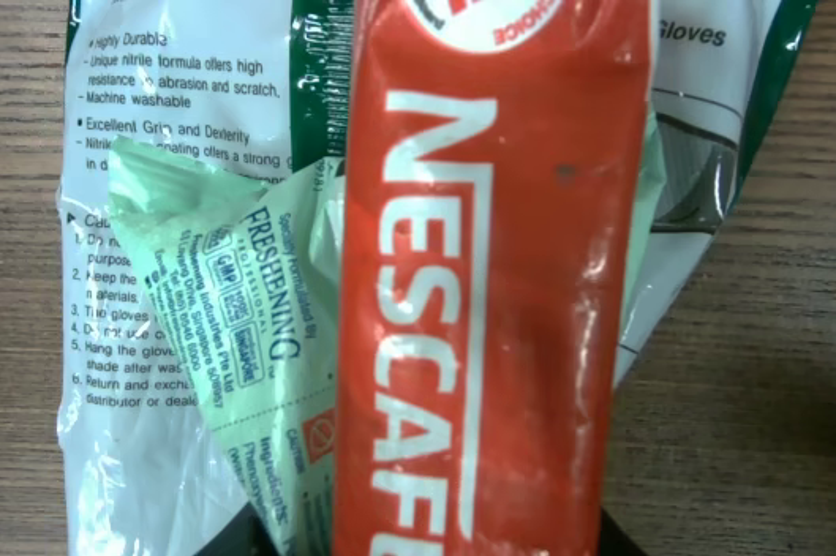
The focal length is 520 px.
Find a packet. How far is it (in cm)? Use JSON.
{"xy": [503, 84], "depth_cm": 5.2}
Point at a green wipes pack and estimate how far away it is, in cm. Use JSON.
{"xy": [228, 239], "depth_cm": 7.7}
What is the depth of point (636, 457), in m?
0.12
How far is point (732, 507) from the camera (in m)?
0.12
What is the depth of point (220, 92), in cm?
9.7
